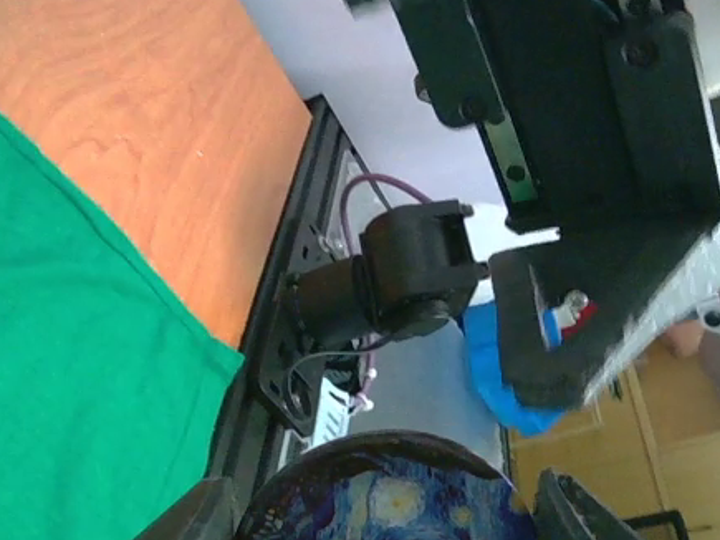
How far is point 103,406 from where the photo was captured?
322 millimetres

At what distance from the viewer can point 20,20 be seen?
1.188 feet

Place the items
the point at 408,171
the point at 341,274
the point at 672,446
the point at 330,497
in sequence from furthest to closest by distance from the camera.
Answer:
the point at 672,446, the point at 408,171, the point at 341,274, the point at 330,497

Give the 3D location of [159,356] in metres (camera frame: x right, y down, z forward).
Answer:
(-0.114, 0.050, 0.370)

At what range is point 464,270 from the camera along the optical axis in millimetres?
439

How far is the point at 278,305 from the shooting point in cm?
48.6

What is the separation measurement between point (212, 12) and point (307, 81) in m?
0.177

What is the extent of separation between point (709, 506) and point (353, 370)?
131.59 inches

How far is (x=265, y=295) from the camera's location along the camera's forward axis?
494mm

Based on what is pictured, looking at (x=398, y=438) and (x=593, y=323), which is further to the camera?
(x=593, y=323)

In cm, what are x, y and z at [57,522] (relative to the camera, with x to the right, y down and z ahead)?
(-13.1, 10.9, 27.8)

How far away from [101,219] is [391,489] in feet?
1.046

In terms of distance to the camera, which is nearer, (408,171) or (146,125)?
(146,125)

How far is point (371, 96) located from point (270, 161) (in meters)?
0.213

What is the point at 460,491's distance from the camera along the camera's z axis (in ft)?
0.283

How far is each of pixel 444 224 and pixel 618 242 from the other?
0.277m

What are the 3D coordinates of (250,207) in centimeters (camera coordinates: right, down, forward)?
(-8.7, -5.0, 52.4)

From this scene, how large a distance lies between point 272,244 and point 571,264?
0.386 metres

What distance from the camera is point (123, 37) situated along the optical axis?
44.2 cm

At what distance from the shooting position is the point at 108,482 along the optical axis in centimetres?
30.9

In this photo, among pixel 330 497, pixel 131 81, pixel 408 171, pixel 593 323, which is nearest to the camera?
pixel 330 497

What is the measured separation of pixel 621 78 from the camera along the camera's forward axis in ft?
0.528

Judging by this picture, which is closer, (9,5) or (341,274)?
(9,5)
